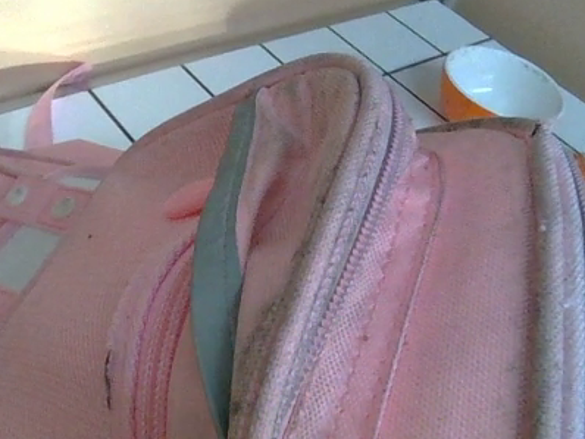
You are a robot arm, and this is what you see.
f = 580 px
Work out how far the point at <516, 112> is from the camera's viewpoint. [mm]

611 mm

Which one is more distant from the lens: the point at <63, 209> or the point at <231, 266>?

The point at <63, 209>

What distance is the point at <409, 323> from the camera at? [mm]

123 mm

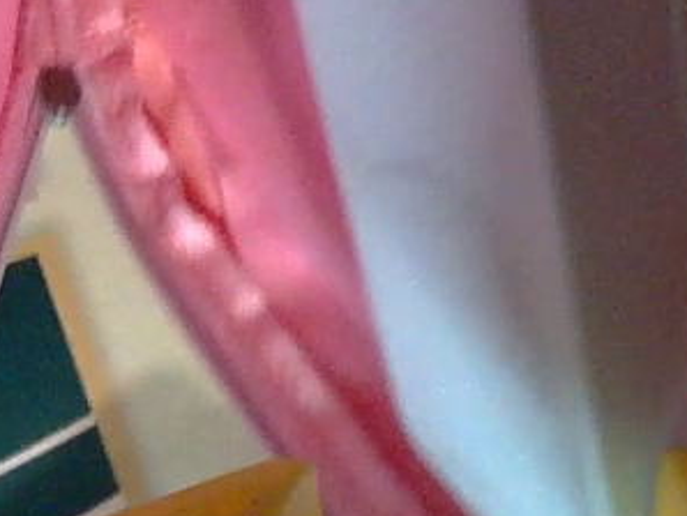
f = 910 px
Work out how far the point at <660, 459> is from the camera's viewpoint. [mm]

96 mm

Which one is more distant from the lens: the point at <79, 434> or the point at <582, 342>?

The point at <79, 434>

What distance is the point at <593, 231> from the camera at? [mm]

84 mm

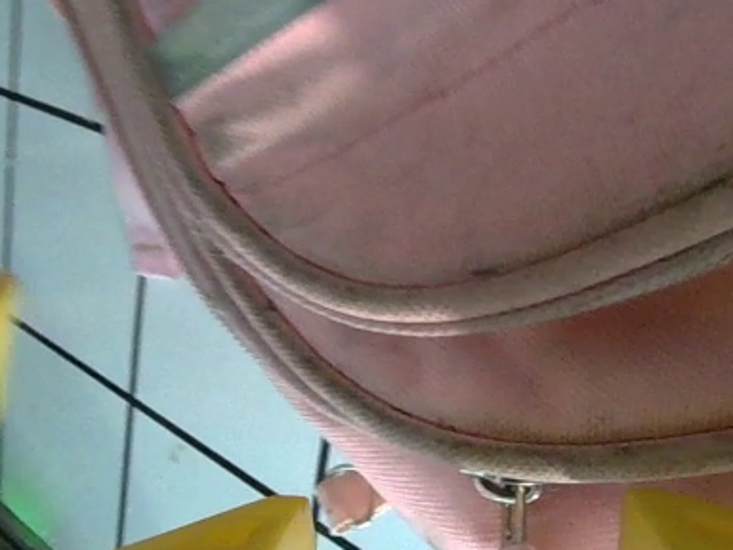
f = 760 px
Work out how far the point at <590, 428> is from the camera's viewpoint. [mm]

95 mm

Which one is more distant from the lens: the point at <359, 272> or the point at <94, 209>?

The point at <94, 209>

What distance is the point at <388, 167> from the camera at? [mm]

98 mm

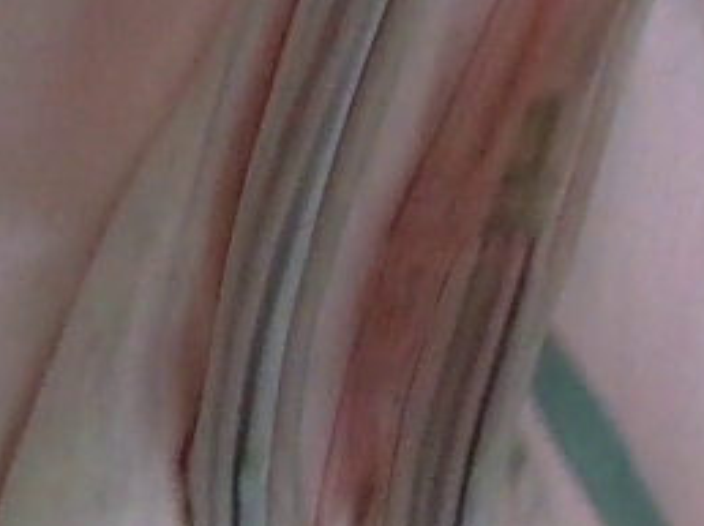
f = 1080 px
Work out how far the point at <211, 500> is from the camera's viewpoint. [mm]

137 mm

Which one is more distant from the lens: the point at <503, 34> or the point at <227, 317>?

The point at <503, 34>

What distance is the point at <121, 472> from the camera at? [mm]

137 mm

